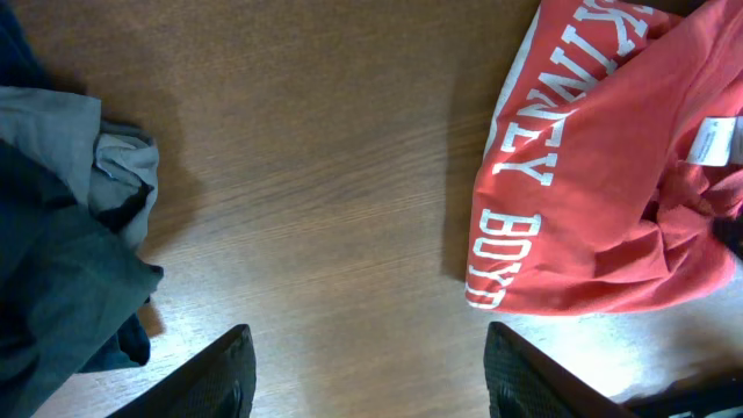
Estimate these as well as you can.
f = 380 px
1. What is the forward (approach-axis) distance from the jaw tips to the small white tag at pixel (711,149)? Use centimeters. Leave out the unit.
17.8
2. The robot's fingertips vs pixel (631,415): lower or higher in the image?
higher
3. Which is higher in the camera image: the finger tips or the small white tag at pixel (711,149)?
the small white tag at pixel (711,149)
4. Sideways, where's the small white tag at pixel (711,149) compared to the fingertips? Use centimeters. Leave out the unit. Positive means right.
23.3
